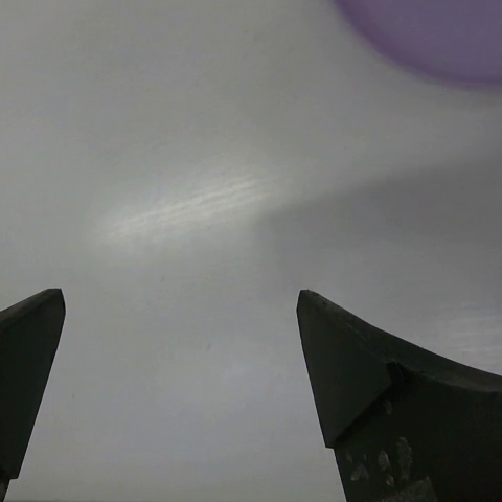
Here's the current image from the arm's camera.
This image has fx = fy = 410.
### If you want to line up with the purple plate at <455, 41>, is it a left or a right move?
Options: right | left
right

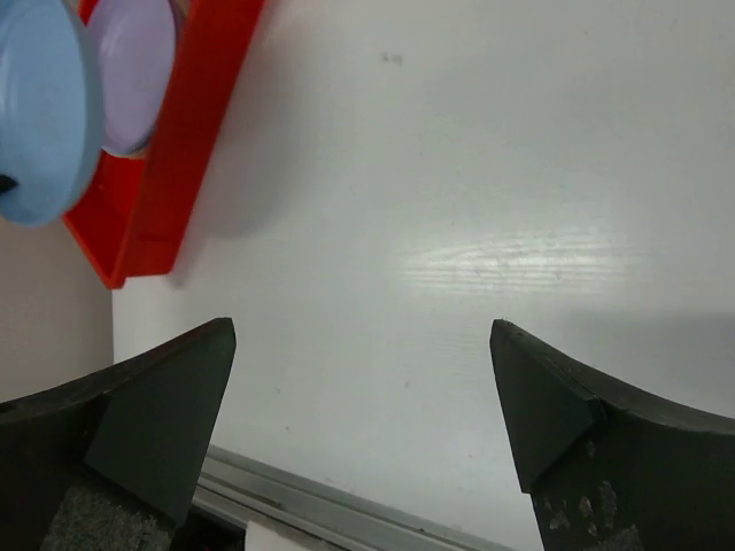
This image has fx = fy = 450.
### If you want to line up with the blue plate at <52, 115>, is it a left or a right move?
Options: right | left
left

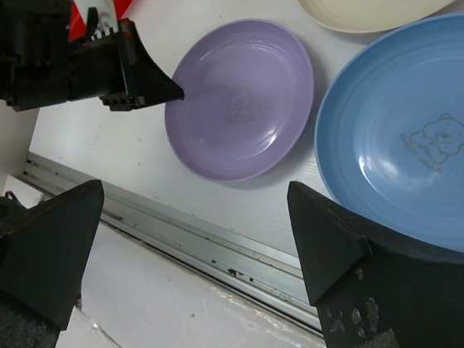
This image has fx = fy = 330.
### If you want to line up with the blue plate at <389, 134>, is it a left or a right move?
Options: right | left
right

